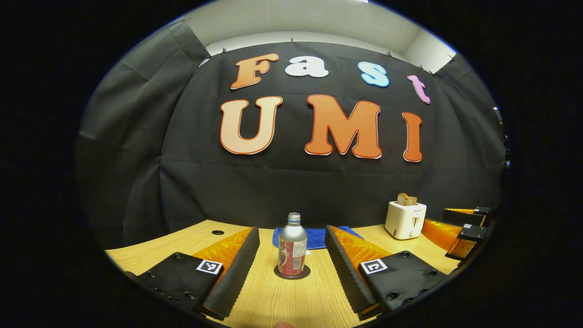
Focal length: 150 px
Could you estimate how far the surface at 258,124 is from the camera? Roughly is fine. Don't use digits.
Six hundred two millimetres
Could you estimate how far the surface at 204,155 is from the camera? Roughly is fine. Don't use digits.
Five hundred ninety-four millimetres
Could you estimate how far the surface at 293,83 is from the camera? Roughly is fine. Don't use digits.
Six hundred nine millimetres
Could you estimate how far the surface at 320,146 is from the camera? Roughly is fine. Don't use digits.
Six hundred two millimetres
